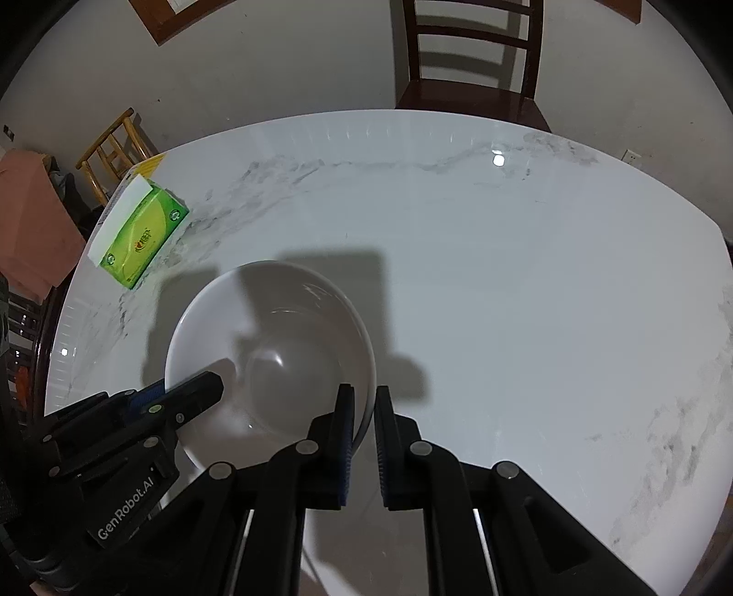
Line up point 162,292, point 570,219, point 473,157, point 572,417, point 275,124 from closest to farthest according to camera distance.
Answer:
point 572,417
point 570,219
point 473,157
point 162,292
point 275,124

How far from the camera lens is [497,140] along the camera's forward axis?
0.820 ft

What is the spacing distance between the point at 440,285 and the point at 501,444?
0.127 m

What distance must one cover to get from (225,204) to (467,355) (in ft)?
1.010

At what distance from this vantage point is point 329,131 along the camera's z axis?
300mm

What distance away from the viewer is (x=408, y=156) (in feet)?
0.854

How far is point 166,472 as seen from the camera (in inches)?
2.80

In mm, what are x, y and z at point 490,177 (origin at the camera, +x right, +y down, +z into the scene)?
(129, -140, 234)

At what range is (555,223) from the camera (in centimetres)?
20.7

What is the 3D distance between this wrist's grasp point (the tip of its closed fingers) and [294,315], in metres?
0.063

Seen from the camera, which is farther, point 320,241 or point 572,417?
point 320,241

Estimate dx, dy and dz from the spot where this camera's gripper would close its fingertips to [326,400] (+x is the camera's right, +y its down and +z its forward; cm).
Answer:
(-2.2, 1.3, 3.3)

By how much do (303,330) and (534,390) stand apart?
6.55 inches

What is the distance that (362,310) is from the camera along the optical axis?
0.708 feet

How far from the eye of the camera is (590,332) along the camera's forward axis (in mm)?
173

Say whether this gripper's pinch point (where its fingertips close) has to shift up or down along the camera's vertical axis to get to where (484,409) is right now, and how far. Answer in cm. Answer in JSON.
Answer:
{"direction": "down", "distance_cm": 2.8}

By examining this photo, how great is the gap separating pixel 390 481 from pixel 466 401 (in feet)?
0.426

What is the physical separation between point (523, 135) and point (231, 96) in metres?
1.036

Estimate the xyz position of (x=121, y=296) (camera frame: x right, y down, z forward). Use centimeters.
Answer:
(-34.4, -3.0, 29.2)

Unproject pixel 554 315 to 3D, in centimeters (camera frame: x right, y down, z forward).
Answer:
(15.2, -0.2, 18.4)

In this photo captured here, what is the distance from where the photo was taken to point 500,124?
10.18 inches

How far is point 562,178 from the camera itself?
0.220 m

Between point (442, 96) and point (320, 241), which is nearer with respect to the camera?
point (320, 241)

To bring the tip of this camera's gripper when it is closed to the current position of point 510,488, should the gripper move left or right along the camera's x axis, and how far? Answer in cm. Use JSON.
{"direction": "right", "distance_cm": 3.8}

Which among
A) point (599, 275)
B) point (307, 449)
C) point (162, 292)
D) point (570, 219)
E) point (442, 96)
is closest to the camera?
point (307, 449)

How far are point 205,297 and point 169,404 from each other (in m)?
0.060

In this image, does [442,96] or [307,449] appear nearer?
[307,449]
